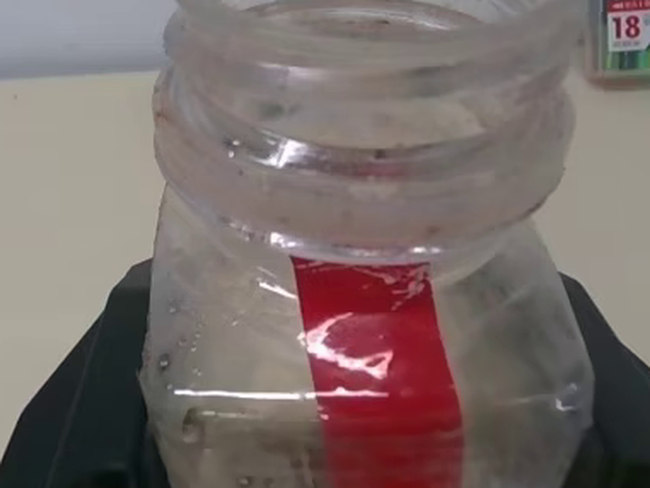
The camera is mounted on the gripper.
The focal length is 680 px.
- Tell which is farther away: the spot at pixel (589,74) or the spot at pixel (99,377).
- the spot at pixel (589,74)
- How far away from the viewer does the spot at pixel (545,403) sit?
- 0.063 metres
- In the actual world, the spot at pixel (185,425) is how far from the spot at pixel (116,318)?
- 0.017 metres
